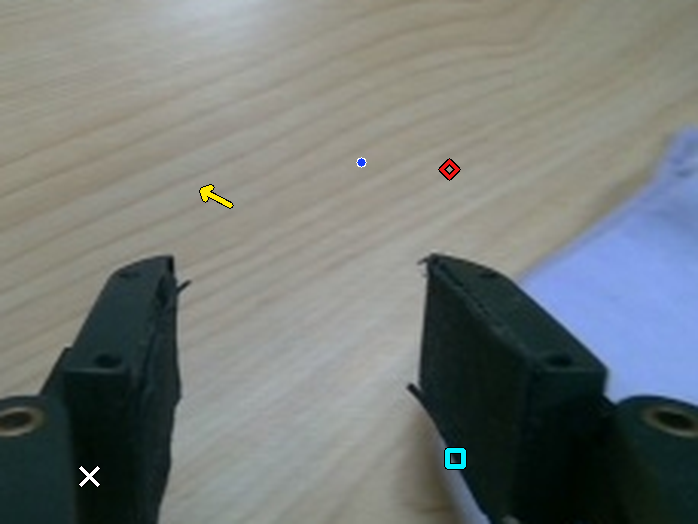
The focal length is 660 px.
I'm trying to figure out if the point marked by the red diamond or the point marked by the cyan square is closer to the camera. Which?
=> the point marked by the cyan square
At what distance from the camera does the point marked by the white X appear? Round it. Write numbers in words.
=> seven centimetres
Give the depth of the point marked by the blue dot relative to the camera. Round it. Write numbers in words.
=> twenty centimetres
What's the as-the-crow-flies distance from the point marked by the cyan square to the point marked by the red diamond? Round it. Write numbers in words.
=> twelve centimetres
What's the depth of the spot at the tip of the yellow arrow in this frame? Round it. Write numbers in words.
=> eighteen centimetres
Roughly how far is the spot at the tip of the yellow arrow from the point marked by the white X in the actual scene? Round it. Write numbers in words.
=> twelve centimetres
